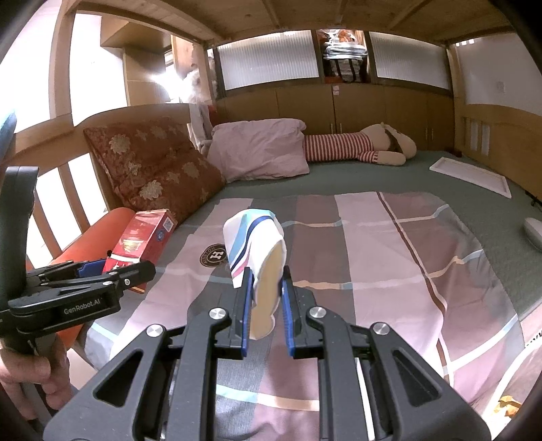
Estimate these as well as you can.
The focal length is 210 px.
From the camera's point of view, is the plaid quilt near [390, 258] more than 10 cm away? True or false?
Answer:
true
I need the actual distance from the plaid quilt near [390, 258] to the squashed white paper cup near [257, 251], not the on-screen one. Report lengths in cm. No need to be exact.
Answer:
Looks like 36 cm.
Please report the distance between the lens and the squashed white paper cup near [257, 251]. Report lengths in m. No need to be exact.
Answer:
Estimated at 0.12 m.
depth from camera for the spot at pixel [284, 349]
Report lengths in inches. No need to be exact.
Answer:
10 in, roughly.
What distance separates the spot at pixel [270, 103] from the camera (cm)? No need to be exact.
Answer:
About 129 cm from the camera.
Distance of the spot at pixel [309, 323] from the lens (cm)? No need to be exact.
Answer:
It's roughly 7 cm from the lens.
